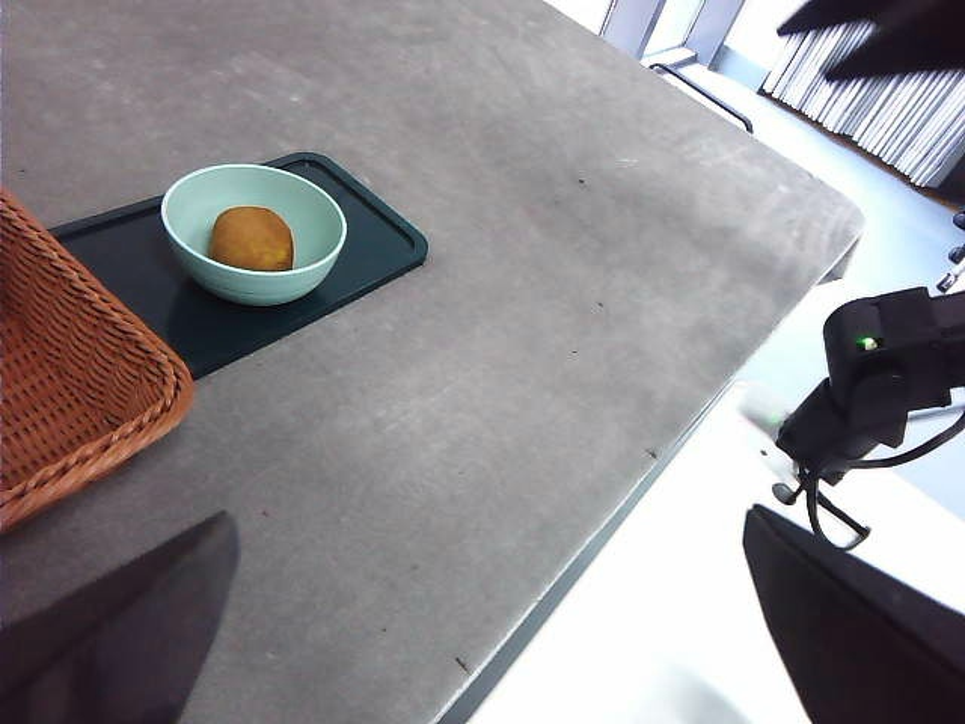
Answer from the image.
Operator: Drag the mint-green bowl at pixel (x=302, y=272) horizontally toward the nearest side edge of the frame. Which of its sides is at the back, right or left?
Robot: right
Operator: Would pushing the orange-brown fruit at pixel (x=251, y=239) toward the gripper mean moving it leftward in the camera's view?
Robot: no
